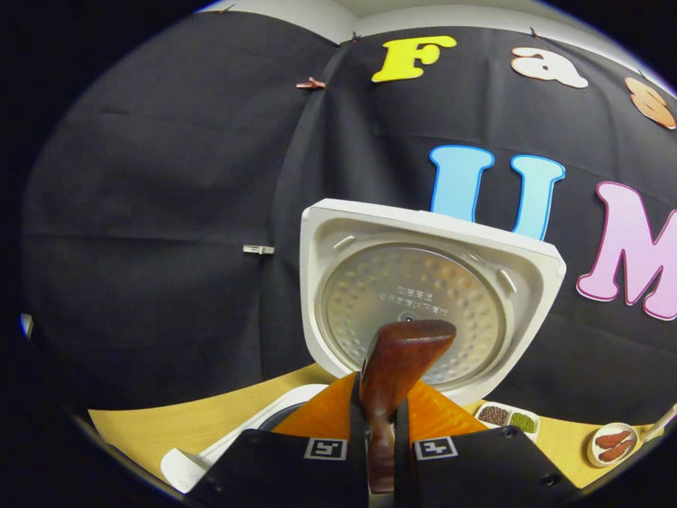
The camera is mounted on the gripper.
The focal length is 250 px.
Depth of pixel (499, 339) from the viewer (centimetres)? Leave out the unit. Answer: 18.1
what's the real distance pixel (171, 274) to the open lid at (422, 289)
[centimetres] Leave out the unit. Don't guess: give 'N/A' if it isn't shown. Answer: 84.4
